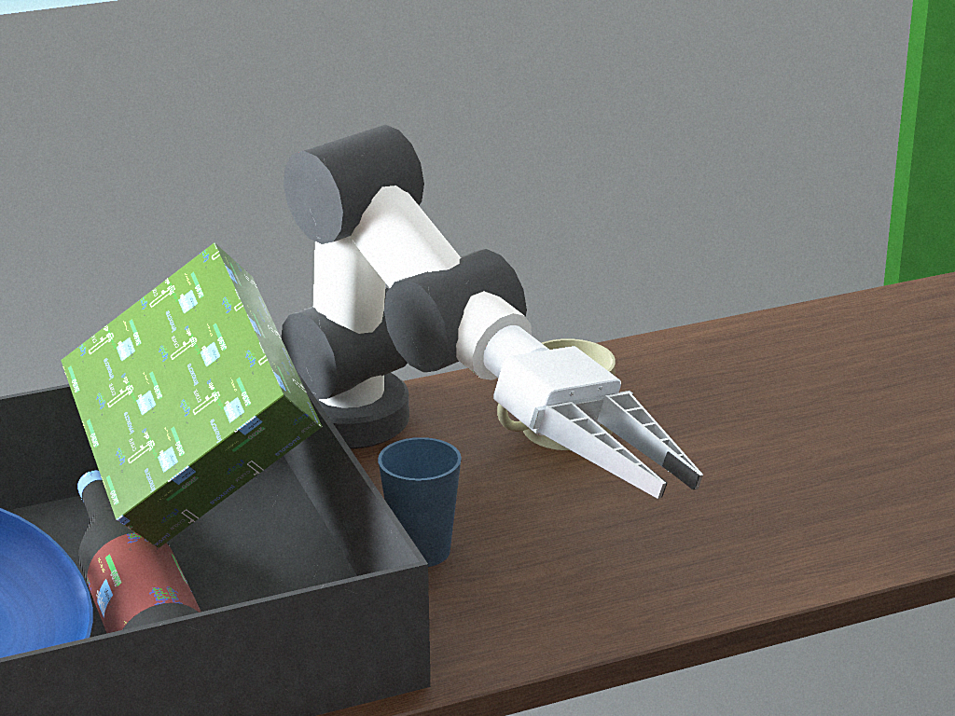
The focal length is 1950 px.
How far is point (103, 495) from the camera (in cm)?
173.9
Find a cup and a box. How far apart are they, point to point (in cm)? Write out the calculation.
Cup: at (422, 491), depth ≈ 168.7 cm
Box: at (187, 396), depth ≈ 162.0 cm
Offset across the image ≈ 21.1 cm
Depth offset = 168.7 − 162.0 = 6.7 cm
Distance = √(offset across the image² + depth offset²) = √(21.1² + 6.7²) = 22.1 cm
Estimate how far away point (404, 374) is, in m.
4.005
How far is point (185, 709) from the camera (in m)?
1.500
